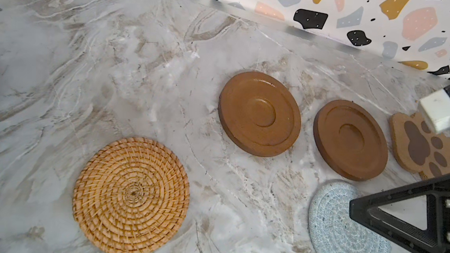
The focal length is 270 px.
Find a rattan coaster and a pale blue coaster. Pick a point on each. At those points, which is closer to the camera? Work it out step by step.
Rattan coaster: at (132, 184), depth ≈ 26.3 cm
Pale blue coaster: at (345, 242), depth ≈ 30.2 cm
Compare the depths: 26.3 < 30.2
Answer: rattan coaster
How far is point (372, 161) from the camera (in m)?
0.36
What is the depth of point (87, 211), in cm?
24.2
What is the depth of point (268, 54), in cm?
39.4
